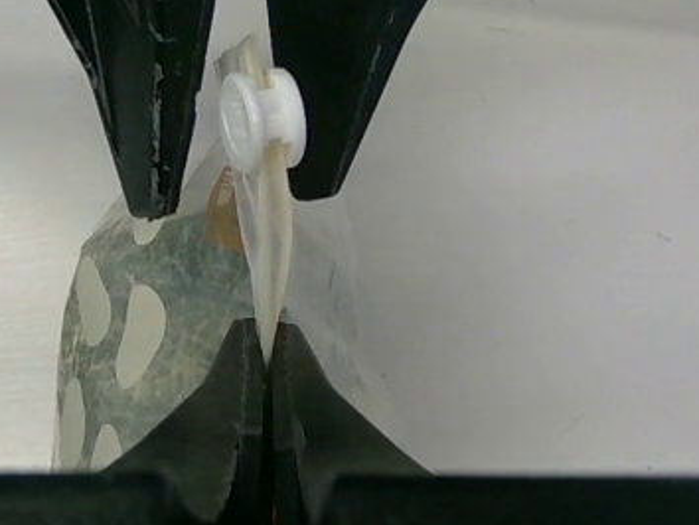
> What's the distance to the spot at pixel (x=624, y=42) from the camera position? Tell me briefly.
Roughly 48.7 centimetres.
> What's the distance to the spot at pixel (x=617, y=245) from the camera position? Tell me briefly.
Roughly 45.9 centimetres.
> What's the distance to the spot at pixel (x=668, y=326) from the camera position? Tell me briefly.
Roughly 45.7 centimetres.
> What's the distance to the spot at pixel (x=164, y=137) from the camera position? Tell me briefly.
Roughly 13.2 centimetres.
> What's the distance to the spot at pixel (x=85, y=182) from the camera position? Tell me briefly.
Roughly 39.3 centimetres.
> What's the distance to the spot at pixel (x=267, y=233) from the camera position? Tell me briefly.
Roughly 12.6 centimetres.
> Looking at this photo, what's the depth of the spot at pixel (x=688, y=460)? Answer in a sentence.
The camera is 44.4 centimetres from the spot at pixel (x=688, y=460).
> Checking: how far is the spot at pixel (x=624, y=42) from the spot at pixel (x=617, y=245)? Tell me briefly.
Roughly 13.0 centimetres.
